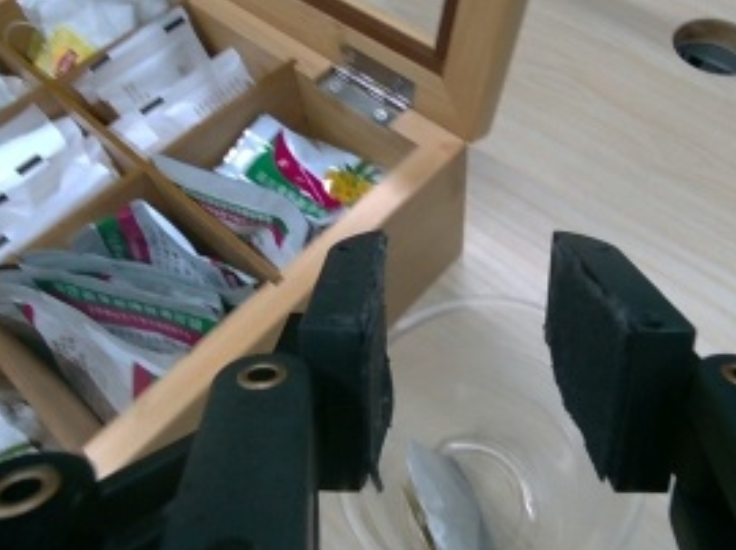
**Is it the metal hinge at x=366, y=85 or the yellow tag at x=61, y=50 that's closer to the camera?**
metal hinge

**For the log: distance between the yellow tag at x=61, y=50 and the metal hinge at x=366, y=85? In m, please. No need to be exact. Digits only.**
0.15

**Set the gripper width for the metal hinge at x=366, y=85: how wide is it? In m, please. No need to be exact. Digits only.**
0.02

